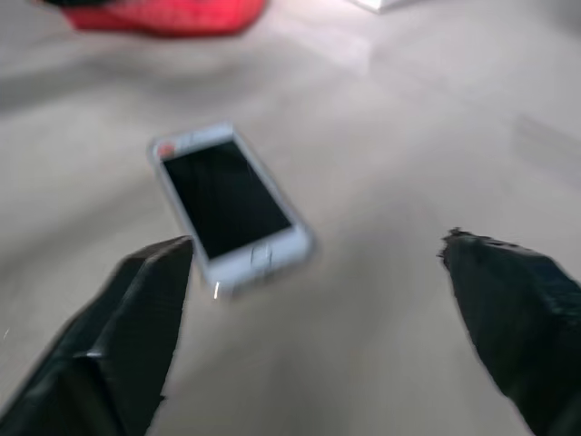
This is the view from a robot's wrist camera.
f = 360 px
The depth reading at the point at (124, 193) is 0.213 m.
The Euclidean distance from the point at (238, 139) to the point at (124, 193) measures 0.080 m.
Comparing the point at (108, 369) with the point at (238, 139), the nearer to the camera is the point at (108, 369).
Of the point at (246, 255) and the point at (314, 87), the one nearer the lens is the point at (246, 255).
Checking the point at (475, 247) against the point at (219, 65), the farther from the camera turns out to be the point at (219, 65).
